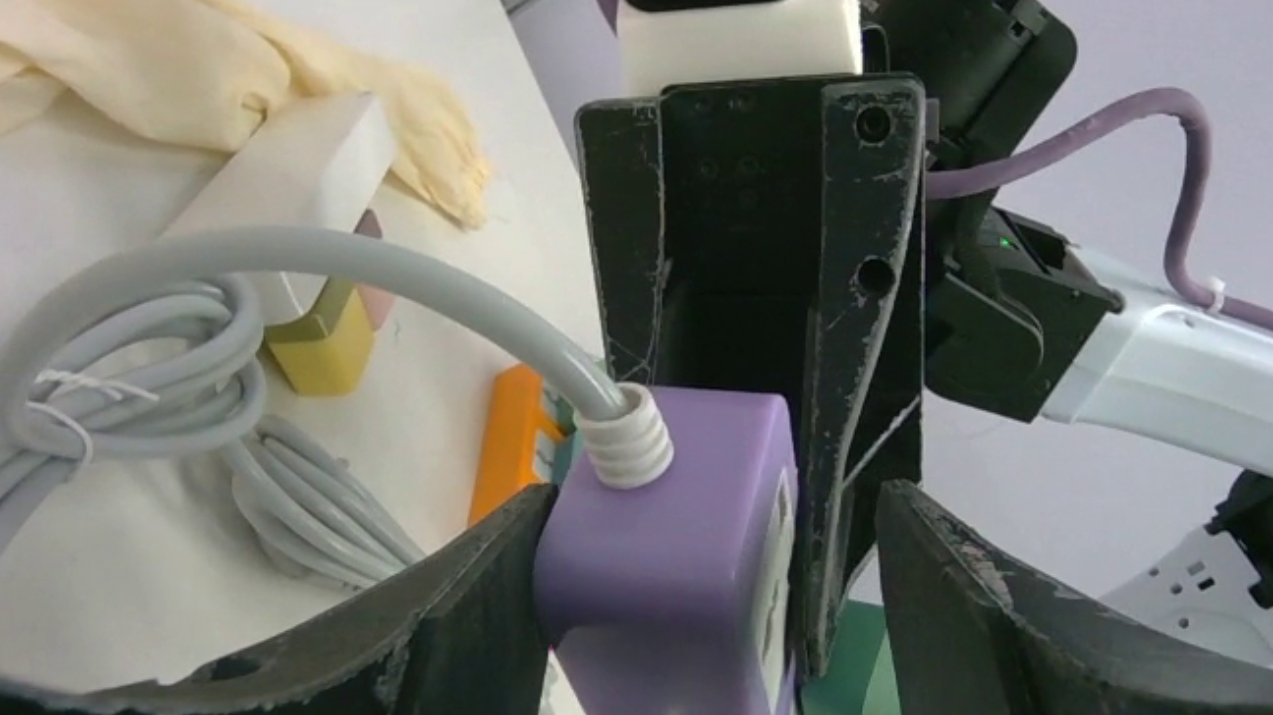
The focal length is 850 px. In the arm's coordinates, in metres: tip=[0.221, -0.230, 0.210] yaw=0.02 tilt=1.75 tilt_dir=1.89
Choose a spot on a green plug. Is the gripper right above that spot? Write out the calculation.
Green plug: pixel (855, 708)
Going straight down, the gripper lands at: (718, 500)
Offset right in the picture ~ 0.055 m
Offset up in the picture ~ -0.006 m
Picture right, in the arm's axes = (cos(yaw), sin(yaw)) = (cos(0.02), sin(0.02)) = (1.000, 0.020)
Picture up, in the arm's axes = (-sin(yaw), cos(yaw)) = (-0.020, 1.000)
Move = offset right * picture right + offset up * picture up = 0.055 * (1.000, 0.020) + (-0.006) * (-0.020, 1.000) = (0.055, -0.005) m
New position = tip + move = (0.221, -0.230) + (0.055, -0.005) = (0.276, -0.235) m
Length of the move = sqrt(0.055**2 + (-0.005)**2) = 0.055 m
Lined up (within 0.02 m)? 0.055 >= 0.02, so no
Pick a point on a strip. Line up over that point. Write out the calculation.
Strip: pixel (680, 570)
Going straight down, the gripper lands at: (718, 500)
Offset right in the picture ~ -0.010 m
Offset up in the picture ~ -0.028 m
Picture right, in the arm's axes = (cos(yaw), sin(yaw)) = (cos(0.02), sin(0.02)) = (1.000, 0.020)
Picture up, in the arm's axes = (-sin(yaw), cos(yaw)) = (-0.020, 1.000)
Move = offset right * picture right + offset up * picture up = -0.010 * (1.000, 0.020) + (-0.028) * (-0.020, 1.000) = (-0.009, -0.028) m
New position = tip + move = (0.221, -0.230) + (-0.009, -0.028) = (0.212, -0.258) m
Length of the move = sqrt((-0.009)**2 + (-0.028)**2) = 0.029 m
Lined up already (within 0.02 m)? 0.029 >= 0.02, so no
